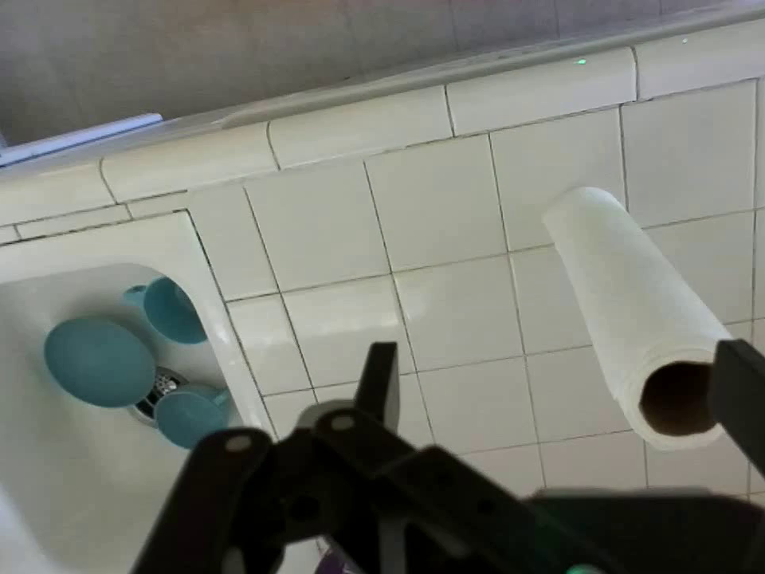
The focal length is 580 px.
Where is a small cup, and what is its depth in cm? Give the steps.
Pixel: (160, 297)
Endpoints: (144, 285), (201, 341)
Apparent span = √((201 - 144)² + (341 - 285)²) = 80 px
Real span ≈ 9.6 cm
Distance = focal length · real span / apparent span = 580 · 9.6 / 80 = 69.6 cm
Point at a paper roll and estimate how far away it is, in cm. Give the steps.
Pixel: (656, 329)
Endpoints: (590, 336), (697, 295)
Apparent span = √((697 - 590)² + (336 - 295)²) = 115 px
Real span ≈ 6.1 cm
Distance = focal length · real span / apparent span = 580 · 6.1 / 115 = 30.8 cm
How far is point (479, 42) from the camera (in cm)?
133.4
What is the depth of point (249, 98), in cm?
140.7
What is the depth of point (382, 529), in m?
0.098
